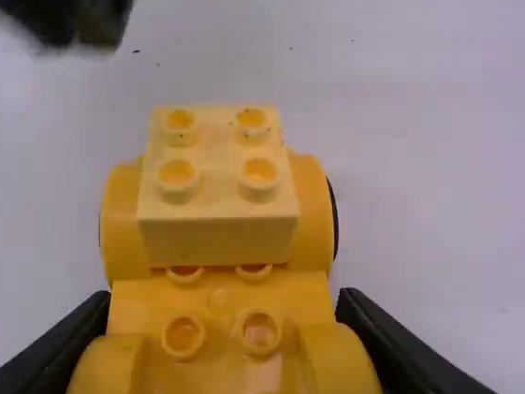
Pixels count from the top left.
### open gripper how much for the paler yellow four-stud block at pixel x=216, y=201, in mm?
33 mm, roughly.

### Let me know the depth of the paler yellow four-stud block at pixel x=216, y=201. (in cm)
Roughly 7.6 cm.

